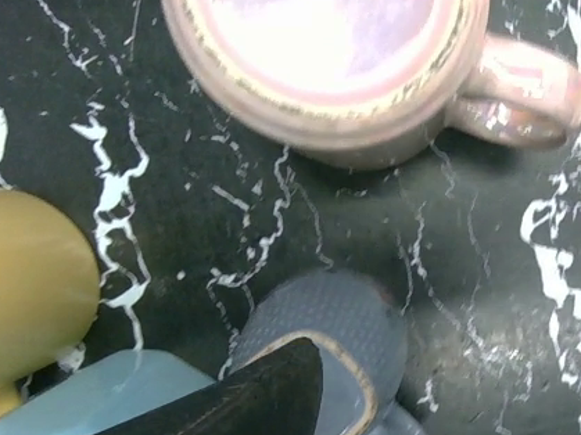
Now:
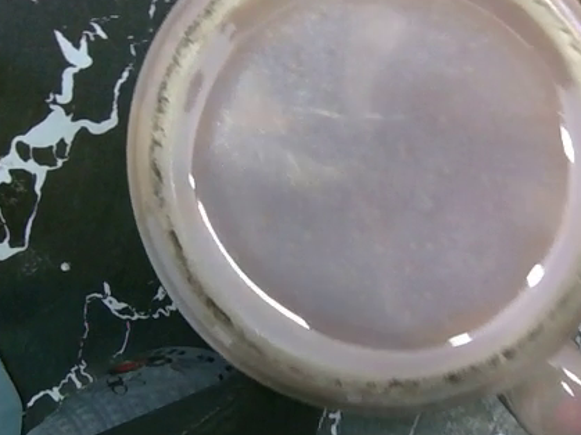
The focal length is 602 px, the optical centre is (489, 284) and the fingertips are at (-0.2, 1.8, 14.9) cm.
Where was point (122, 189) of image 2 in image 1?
[180, 196]
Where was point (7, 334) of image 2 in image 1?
[177, 343]
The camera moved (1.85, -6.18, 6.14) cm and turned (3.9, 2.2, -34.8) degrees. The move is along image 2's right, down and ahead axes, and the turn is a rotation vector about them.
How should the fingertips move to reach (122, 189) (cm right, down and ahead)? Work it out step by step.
Same point in image 1: (180, 196)
Lens distortion: small
Corrected for the turn = (180, 196) rotated by (-3.9, -2.2, 34.8) degrees = (252, 67)
Parallax in x = 252 − 122 = 130 px
Pixels from centre = 252 − 489 = -237 px
Depth = (focal length × move right − pixels from centre × move ahead) / parallax = (602 × 1.85 − (-237) × 6.14) / 130 = (1113.7 − (-1455.18)) / 130 = 2568.88 / 130 = 19.8 cm
Right of the camera = (x − centre x) × depth / focal length = (122 − 489) × 19.8 / 602 = -12.1 cm
Down from the camera = (y − centre y) × depth / focal length = (189 − 284) × 19.8 / 602 = -3.1 cm
Offset = (right, down, depth) − fingertips = (-12.1, -3.1, 19.8) − (-0.2, 1.8, 14.9) = (-11.9, -4.9, 4.9) cm
Would closing now pinch that exact spot? no
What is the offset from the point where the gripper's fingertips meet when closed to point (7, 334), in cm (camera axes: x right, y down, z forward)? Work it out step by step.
Same point in image 1: (177, 343)
Lens distortion: small
Corrected for the turn = (177, 343) rotated by (-3.9, -2.2, 34.8) degrees = (160, 184)
Parallax in x = 160 − 7 = 153 px
Pixels from centre = 160 − 489 = -329 px
Depth = (focal length × move right − pixels from centre × move ahead) / parallax = (602 × 1.85 − (-329) × 6.14) / 153 = (1113.7 − (-2020.06)) / 153 = 3133.76 / 153 = 20.5 cm
Right of the camera ≈ -16.7 cm
Down from the camera ≈ 1.7 cm
Offset = (right, down, depth) − fingertips = (-16.7, 1.7, 20.5) − (-0.2, 1.8, 14.9) = (-16.5, -0.1, 5.6) cm
Would closing now pinch that exact spot? no
